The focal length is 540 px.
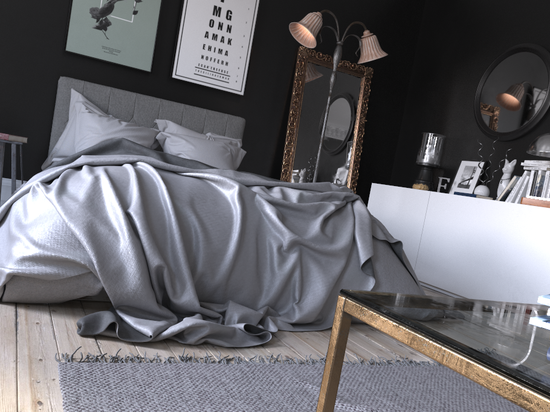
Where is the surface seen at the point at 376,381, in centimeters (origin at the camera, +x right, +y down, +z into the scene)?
(41, 71, 215)

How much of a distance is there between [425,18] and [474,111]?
1.61 m

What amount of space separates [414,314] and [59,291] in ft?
6.22

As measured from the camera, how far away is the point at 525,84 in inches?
197

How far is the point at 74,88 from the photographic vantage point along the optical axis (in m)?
4.78

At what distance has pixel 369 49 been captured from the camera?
5388 millimetres

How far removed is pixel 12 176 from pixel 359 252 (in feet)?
9.07

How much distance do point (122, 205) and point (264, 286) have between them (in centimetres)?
83

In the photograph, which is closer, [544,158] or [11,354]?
[11,354]

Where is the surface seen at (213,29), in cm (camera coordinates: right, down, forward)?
(-61, -175, 537)

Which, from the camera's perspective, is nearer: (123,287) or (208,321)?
(123,287)

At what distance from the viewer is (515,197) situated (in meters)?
4.56

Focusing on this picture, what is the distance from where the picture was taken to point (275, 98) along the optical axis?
5805 millimetres

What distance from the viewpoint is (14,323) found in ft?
6.90

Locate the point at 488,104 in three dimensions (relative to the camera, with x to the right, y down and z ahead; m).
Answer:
(2.12, -1.01, 5.36)

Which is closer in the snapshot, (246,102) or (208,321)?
(208,321)

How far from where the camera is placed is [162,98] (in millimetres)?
5286

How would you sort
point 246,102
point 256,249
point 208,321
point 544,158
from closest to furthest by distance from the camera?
1. point 208,321
2. point 256,249
3. point 544,158
4. point 246,102

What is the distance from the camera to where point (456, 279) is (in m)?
4.57

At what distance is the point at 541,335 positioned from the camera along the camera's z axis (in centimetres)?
86

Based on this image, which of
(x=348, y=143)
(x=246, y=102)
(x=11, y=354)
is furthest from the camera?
(x=348, y=143)

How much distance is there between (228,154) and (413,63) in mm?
2922

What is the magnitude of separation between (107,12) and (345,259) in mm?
3428
